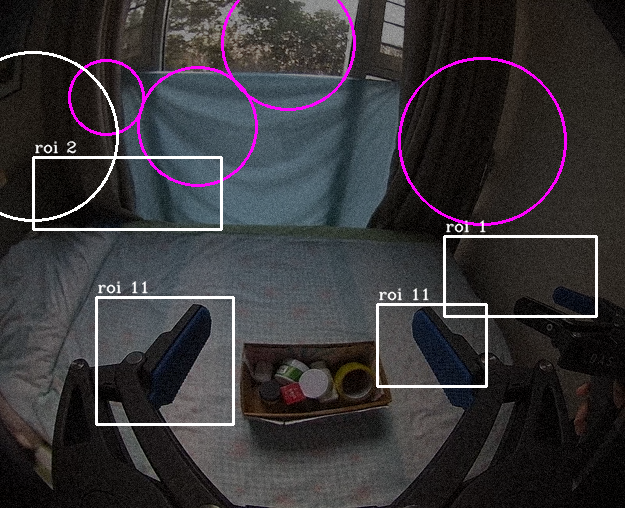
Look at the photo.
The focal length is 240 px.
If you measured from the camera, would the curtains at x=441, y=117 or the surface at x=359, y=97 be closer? The curtains at x=441, y=117
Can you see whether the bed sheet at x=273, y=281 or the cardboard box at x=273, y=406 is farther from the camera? The bed sheet
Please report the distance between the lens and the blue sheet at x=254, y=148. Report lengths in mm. 974 mm
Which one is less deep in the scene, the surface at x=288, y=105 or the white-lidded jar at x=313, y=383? The white-lidded jar at x=313, y=383
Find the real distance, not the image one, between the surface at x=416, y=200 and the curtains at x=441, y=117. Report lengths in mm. 382 mm
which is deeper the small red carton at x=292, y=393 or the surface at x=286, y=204 The surface at x=286, y=204
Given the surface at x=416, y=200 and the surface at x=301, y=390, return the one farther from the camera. The surface at x=416, y=200
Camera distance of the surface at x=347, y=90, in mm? 865 mm
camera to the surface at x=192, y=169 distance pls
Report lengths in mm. 993 mm
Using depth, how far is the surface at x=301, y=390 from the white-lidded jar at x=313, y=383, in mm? 44 mm
